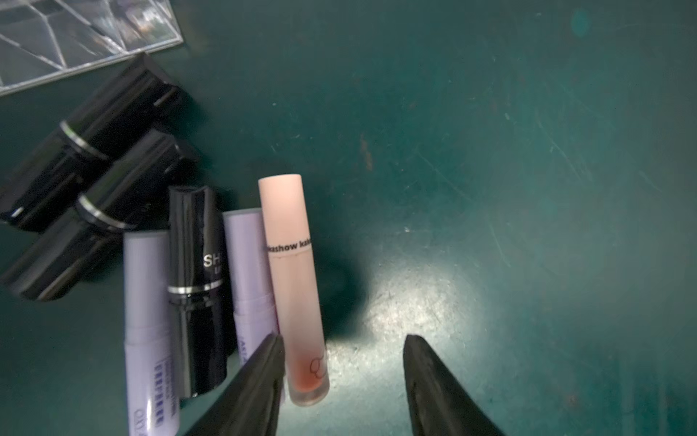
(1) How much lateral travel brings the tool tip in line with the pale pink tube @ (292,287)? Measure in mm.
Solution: 22 millimetres to the left
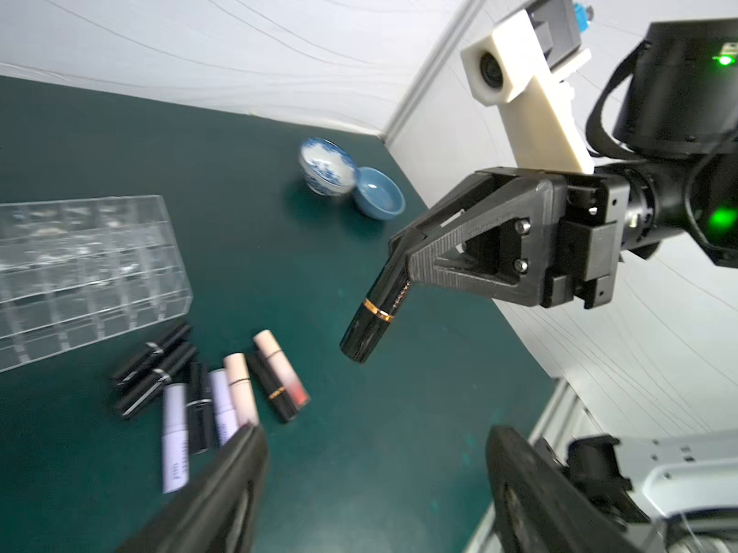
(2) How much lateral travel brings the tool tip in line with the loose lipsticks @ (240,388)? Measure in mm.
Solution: 139 millimetres to the left
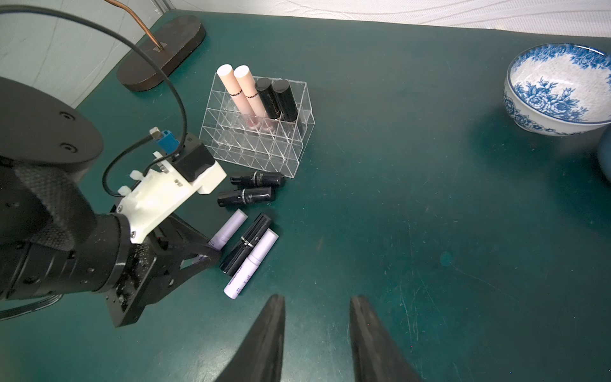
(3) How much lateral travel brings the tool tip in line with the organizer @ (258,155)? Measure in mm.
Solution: 87 millimetres to the left
